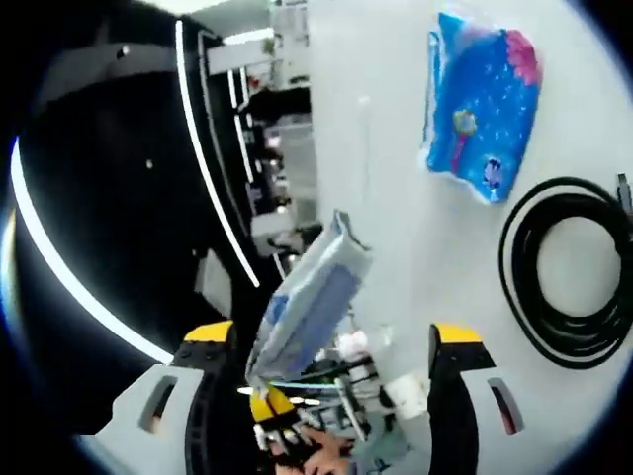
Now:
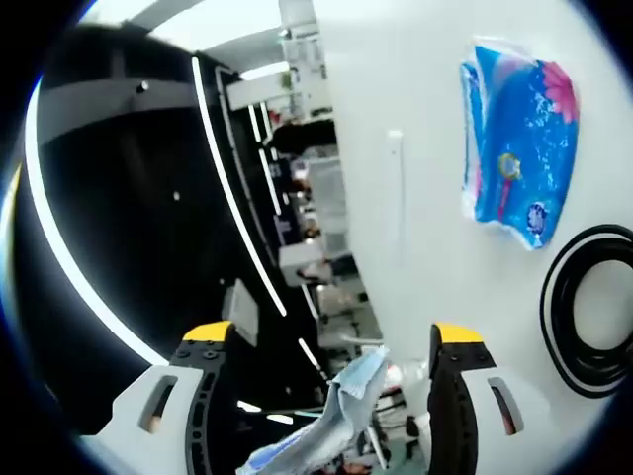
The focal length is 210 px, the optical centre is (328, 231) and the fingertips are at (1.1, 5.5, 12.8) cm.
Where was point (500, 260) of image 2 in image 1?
[457, 216]
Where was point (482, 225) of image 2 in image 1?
[434, 175]
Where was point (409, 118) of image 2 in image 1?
[378, 84]
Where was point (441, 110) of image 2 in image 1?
[407, 75]
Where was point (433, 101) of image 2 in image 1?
[401, 67]
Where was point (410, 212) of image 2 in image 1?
[374, 173]
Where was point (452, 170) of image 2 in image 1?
[413, 131]
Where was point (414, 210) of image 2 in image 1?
[377, 171]
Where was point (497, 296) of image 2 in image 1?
[456, 253]
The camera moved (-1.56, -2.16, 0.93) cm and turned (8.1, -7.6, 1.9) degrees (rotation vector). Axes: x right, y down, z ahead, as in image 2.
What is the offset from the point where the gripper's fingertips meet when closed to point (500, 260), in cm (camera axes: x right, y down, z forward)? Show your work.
Match in image 1: (457, 216)
Lens distortion: too large to triangulate
Depth by eye ≈ 14.4 cm
Right of the camera ≈ 15.9 cm
Down from the camera ≈ 2.7 cm
From the fingertips = (right, down, depth) − fingertips = (15.9, 2.7, 14.4) − (1.1, 5.5, 12.8) = (14.8, -2.8, 1.6) cm
Between the fingers? no
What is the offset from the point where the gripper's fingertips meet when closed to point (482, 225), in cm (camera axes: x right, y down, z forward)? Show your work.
Match in image 1: (434, 175)
Lens distortion: too large to triangulate
Depth by eye ≈ 16.7 cm
Right of the camera ≈ 15.2 cm
Down from the camera ≈ -0.6 cm
From the fingertips = (right, down, depth) − fingertips = (15.2, -0.6, 16.7) − (1.1, 5.5, 12.8) = (14.1, -6.1, 3.9) cm
Between the fingers? no
